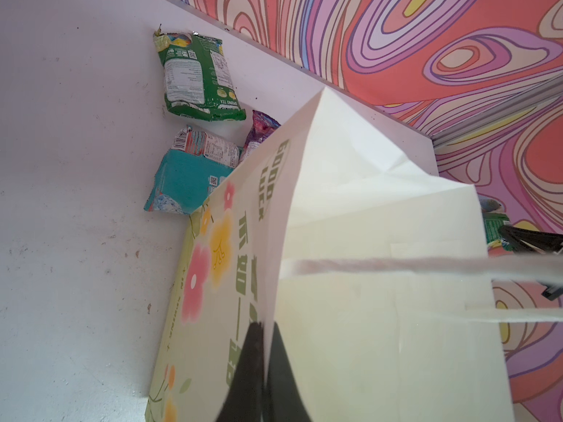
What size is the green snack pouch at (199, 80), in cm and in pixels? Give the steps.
Real size ≈ 13.4 cm
Endpoints: (191, 34), (207, 120)
Size in pixels = √((207 − 191)² + (120 − 34)²) = 87 px
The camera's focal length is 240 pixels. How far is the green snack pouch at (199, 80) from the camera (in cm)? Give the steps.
Distance = focal length × real size ÷ size in pixels = 240 × 13.4 ÷ 87 = 37.0 cm
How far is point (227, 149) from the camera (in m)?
0.36
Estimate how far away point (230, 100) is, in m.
0.40
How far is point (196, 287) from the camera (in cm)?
18.2
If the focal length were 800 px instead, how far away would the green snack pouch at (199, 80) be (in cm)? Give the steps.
Distance = focal length × real size ÷ size in pixels = 800 × 13.4 ÷ 87 = 123.2 cm
